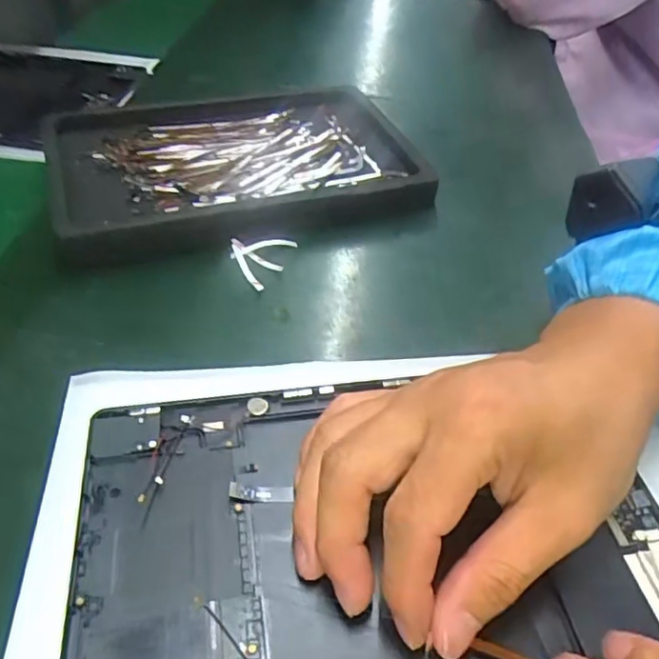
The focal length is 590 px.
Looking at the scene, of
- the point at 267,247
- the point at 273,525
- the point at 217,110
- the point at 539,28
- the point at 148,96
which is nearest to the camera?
the point at 273,525

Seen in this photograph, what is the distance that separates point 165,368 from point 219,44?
76.6 centimetres

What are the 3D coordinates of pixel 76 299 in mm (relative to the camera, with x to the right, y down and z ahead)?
(-138, -16, 325)

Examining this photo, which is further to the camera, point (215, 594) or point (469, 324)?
point (469, 324)

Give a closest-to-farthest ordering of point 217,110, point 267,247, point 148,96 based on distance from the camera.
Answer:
point 267,247, point 217,110, point 148,96

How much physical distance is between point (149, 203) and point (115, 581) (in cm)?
22.9

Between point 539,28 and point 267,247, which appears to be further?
point 539,28

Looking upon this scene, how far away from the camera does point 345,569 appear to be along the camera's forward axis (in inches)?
8.13

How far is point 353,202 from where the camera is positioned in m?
0.379

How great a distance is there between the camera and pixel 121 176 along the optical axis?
38.5 cm

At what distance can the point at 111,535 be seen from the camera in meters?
0.234

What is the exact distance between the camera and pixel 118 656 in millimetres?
204

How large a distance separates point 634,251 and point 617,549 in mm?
129

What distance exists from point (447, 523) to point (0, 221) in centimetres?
35.8

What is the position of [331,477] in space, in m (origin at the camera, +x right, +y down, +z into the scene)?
(0.001, 0.052, 0.209)

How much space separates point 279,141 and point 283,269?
120 mm

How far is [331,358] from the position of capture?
309mm

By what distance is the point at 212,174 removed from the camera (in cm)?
39.4

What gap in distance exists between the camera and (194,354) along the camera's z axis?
12.00 inches

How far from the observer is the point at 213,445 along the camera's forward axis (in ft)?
0.867

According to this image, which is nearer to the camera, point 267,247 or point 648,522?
point 648,522

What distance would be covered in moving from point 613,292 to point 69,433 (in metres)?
0.252

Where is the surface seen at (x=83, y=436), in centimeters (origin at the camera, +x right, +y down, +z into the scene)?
(-10.9, 4.7, 26.3)
